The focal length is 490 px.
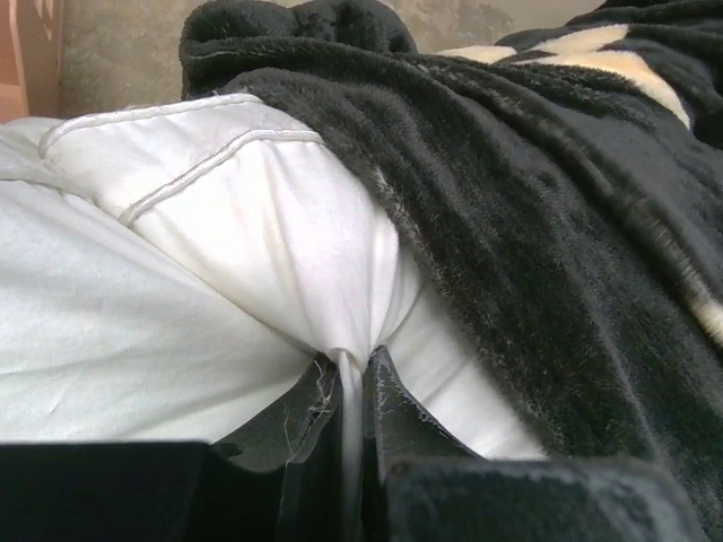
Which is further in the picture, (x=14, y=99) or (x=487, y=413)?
(x=14, y=99)

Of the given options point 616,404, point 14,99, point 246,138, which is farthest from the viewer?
point 14,99

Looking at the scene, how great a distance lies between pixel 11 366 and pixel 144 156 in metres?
0.07

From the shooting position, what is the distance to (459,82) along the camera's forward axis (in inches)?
6.64

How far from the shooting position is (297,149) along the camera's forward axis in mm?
150

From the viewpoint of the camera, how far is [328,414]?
9.1cm

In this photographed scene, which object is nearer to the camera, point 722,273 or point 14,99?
point 722,273

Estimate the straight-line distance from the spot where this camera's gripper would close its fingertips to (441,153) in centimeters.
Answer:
6.9

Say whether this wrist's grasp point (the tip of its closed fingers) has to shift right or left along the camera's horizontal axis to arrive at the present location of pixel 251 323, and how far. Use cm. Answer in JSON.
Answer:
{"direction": "left", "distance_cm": 3.0}

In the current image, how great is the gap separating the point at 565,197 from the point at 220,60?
13.2 centimetres

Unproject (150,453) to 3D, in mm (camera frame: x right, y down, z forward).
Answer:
(-15, 13, 34)

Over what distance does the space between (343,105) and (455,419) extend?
0.337ft

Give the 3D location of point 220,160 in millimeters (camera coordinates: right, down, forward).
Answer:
(-41, -32, 144)

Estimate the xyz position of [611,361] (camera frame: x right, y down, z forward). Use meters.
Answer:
(0.068, 0.025, 0.129)

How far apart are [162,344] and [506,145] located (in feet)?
0.39

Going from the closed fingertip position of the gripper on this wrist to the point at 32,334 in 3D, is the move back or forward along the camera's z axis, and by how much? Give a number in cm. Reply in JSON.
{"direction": "back", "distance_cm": 2.3}

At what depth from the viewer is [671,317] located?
0.455 ft

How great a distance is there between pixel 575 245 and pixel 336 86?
0.09 meters

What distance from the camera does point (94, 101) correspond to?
0.30m

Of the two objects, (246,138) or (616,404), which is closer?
(616,404)

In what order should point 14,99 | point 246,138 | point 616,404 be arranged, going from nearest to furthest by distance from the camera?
1. point 616,404
2. point 246,138
3. point 14,99

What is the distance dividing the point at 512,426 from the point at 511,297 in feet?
0.12

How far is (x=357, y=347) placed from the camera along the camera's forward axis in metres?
0.13

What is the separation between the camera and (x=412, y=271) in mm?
145

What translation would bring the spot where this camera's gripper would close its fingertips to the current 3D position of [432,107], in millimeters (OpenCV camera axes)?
(24, -80, 10)

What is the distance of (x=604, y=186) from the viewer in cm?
14.8

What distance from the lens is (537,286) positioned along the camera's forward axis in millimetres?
138
